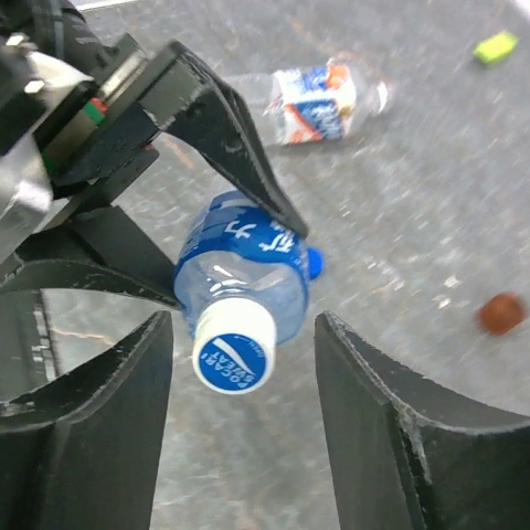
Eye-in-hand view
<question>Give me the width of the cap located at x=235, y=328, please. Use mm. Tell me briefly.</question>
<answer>It measures about 28 mm.</answer>
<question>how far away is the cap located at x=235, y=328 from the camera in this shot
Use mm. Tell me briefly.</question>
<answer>The cap located at x=235, y=328 sits about 168 mm away.</answer>
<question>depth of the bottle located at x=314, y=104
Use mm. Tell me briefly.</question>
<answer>Its depth is about 460 mm.</answer>
